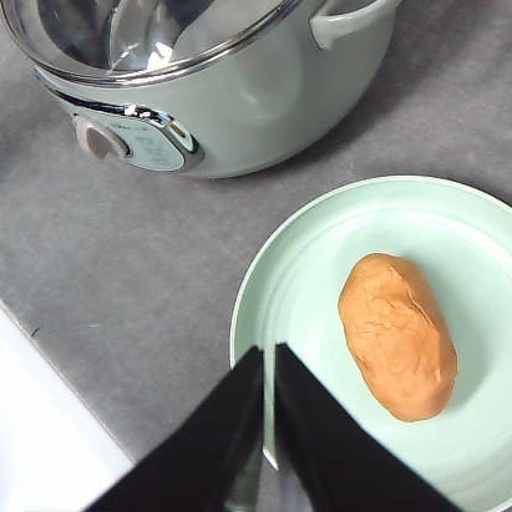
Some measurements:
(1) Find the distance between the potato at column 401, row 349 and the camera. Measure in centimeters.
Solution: 30 cm.
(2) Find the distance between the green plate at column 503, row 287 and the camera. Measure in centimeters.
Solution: 33 cm.
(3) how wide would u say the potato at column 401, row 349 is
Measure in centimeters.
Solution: 5 cm.
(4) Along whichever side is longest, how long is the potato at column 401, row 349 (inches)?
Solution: 4 in.
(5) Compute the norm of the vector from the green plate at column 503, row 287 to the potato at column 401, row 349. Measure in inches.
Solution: 3 in.
